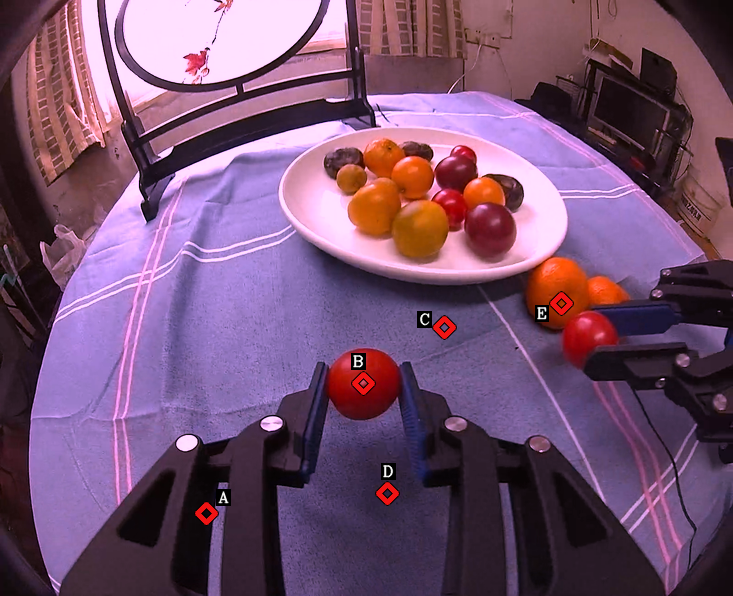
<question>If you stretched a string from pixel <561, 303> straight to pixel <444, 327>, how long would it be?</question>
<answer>76mm</answer>
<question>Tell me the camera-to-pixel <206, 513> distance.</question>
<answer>51mm</answer>
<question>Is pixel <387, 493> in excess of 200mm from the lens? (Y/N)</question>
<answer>N</answer>
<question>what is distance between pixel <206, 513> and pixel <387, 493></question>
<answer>86mm</answer>
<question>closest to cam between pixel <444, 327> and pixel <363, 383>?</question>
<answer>Pixel <363, 383></answer>
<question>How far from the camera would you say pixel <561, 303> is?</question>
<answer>137mm</answer>
